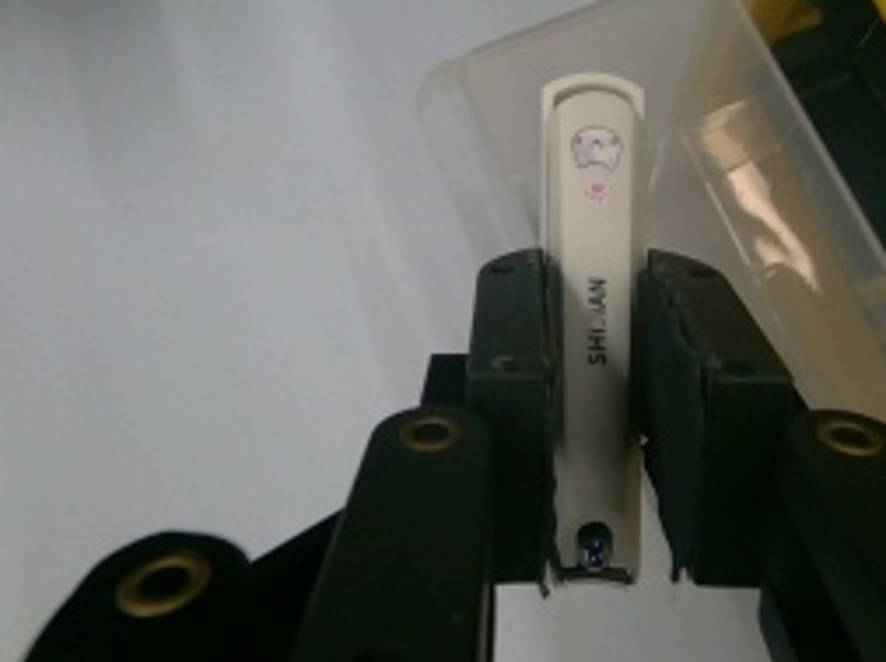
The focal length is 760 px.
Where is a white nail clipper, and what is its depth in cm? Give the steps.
Pixel: (593, 103)
Edges: (595, 75), (595, 576)
Size in pixels = 576 − 75 = 501 px
Actual size ≈ 6.0 cm
Depth = focal length × actual size / size in pixels = 760 × 6.0 / 501 = 9.1 cm
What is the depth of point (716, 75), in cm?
20.0
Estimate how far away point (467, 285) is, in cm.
26.2
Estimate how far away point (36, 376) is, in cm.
25.3
